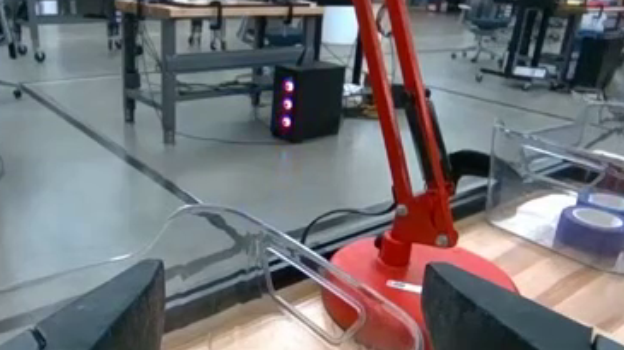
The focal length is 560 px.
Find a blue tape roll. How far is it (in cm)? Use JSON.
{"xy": [595, 231], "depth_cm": 52.0}
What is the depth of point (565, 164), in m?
0.525
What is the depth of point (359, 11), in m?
0.400
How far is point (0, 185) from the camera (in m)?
2.885
